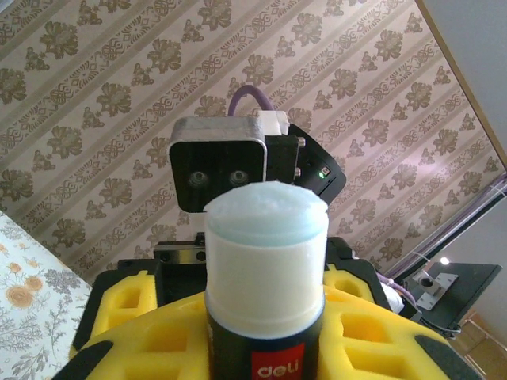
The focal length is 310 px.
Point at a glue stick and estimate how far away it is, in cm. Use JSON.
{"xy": [266, 227], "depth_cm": 5.5}
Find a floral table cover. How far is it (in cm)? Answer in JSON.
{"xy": [43, 294], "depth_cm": 52.1}
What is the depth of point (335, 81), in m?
0.696
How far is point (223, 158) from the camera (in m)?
0.138
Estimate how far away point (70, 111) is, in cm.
61.7
